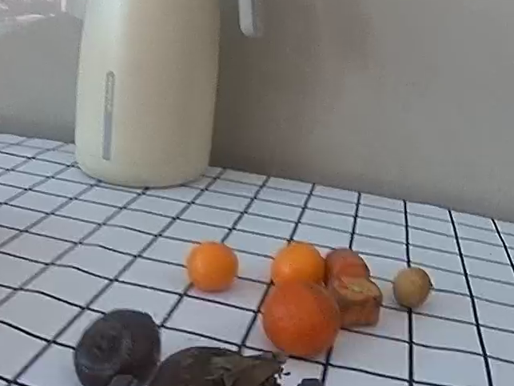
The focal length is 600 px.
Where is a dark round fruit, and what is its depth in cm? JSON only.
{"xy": [120, 343], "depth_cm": 27.0}
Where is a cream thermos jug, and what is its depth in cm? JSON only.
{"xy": [151, 29], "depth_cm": 49.2}
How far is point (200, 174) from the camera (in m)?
0.576
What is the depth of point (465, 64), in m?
0.550
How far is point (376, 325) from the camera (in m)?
0.358
